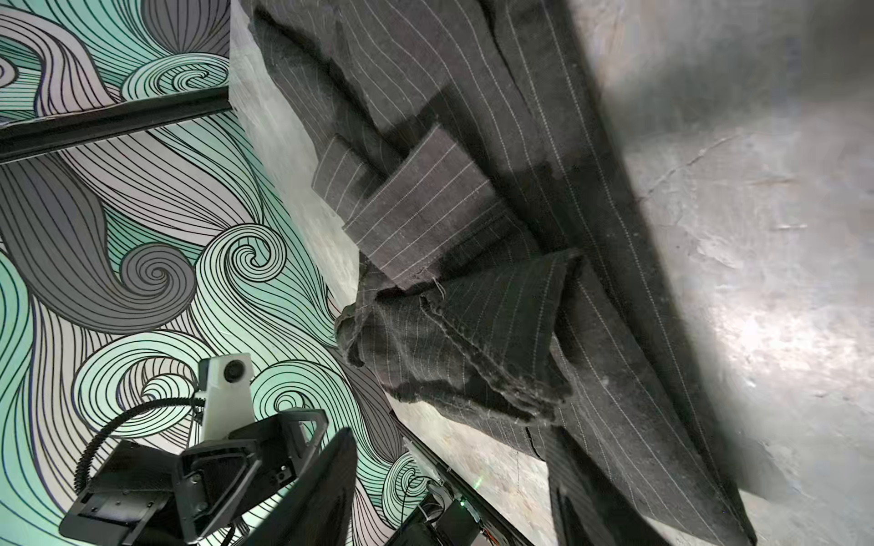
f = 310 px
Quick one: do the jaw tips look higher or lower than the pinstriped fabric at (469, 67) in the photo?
In the photo, the jaw tips appear lower than the pinstriped fabric at (469, 67).
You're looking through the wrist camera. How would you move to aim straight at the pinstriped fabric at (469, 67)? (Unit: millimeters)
About 12 mm right and 101 mm up.
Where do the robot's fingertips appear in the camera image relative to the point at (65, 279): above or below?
The robot's fingertips appear below the point at (65, 279) in the camera image.
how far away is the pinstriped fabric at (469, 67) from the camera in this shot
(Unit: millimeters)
135 mm.
